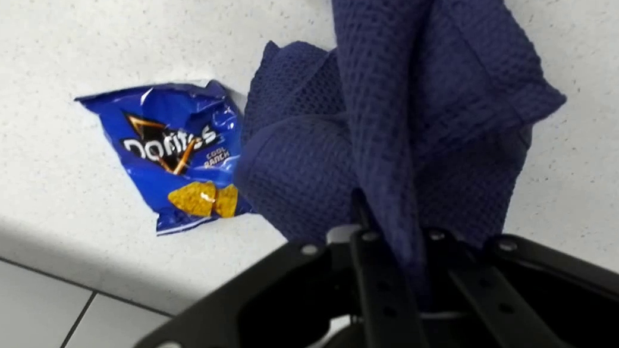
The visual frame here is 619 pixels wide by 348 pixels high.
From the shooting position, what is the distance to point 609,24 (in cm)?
29.2

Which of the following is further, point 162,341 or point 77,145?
point 77,145

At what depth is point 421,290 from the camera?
0.116 m

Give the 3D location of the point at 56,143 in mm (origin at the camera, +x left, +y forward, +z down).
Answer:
(239, 405, -29)

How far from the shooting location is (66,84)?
36.5 centimetres

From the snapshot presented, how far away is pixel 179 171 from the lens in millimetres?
365

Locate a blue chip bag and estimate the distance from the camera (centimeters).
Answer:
[170,152], 35.5 centimeters

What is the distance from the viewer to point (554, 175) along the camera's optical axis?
36.8cm

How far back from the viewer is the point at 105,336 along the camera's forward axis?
51.0 centimetres

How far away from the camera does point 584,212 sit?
1.271ft

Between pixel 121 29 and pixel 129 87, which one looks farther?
pixel 129 87

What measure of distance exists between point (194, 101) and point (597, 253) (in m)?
0.392

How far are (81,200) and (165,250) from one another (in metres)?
0.102

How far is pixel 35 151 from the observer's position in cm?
41.4

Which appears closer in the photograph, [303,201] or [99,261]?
[303,201]

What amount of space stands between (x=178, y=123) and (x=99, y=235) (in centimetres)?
21.8

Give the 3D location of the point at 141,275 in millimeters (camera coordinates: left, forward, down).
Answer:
(201, 515, 122)

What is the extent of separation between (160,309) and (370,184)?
19.62 inches
